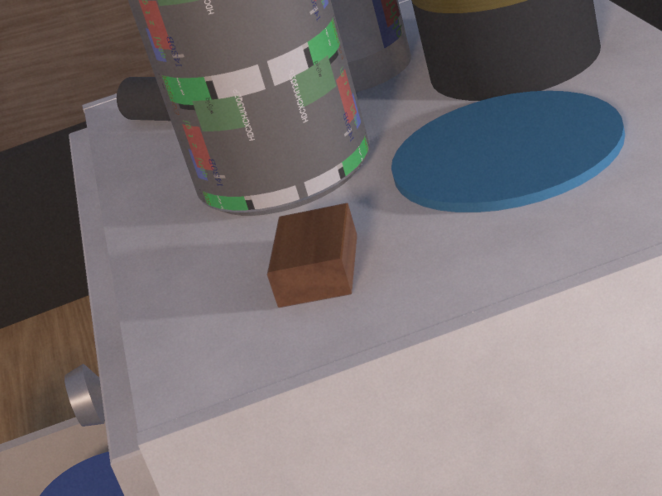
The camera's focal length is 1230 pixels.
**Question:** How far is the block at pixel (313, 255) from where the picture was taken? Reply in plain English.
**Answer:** I'd estimate 41.3 centimetres.

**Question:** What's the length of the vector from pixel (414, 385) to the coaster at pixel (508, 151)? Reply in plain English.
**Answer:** roughly 12.0 centimetres

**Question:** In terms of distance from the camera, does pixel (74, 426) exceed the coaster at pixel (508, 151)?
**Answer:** yes

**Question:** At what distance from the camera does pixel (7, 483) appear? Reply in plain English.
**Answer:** Pixel (7, 483) sits about 71.1 centimetres away.

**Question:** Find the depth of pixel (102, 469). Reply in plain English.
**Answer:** Maybe 66.4 centimetres.

